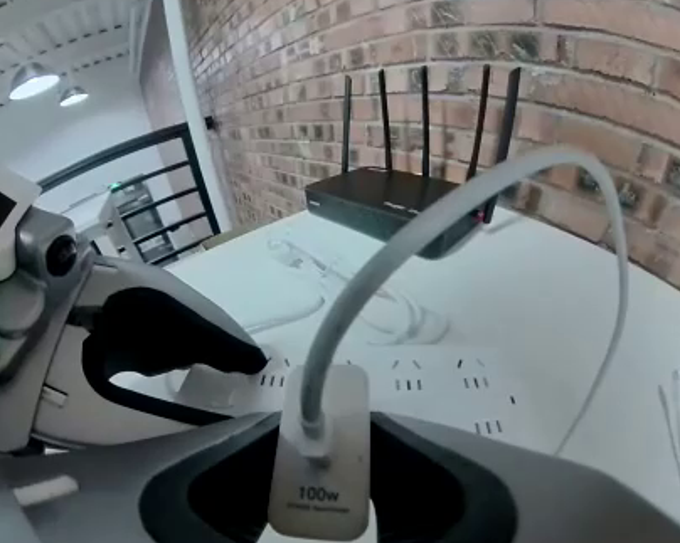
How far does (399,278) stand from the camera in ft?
0.89

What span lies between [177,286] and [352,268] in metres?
0.19

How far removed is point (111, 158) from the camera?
1.05 meters

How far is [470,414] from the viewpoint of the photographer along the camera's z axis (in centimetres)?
12.2

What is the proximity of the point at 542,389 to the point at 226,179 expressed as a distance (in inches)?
71.36

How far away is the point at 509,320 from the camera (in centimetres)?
20.9

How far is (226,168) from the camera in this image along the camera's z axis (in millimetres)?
1485

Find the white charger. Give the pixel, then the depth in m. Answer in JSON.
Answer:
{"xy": [322, 461], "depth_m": 0.081}

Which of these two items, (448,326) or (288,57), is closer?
(448,326)

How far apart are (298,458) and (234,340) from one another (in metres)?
0.08

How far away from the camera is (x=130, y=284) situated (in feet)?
0.36

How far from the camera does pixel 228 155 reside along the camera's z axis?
4.475ft

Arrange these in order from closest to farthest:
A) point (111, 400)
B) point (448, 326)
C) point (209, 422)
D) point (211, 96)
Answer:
point (111, 400), point (209, 422), point (448, 326), point (211, 96)

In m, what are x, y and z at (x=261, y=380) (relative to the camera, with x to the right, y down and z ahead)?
(-0.050, 0.070, 0.149)

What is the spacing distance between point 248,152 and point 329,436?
1302 millimetres

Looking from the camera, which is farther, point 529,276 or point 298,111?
point 298,111

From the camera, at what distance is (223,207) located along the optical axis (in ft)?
4.71

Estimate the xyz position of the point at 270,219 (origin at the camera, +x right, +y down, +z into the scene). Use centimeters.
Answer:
(-35.4, -26.9, 126.4)
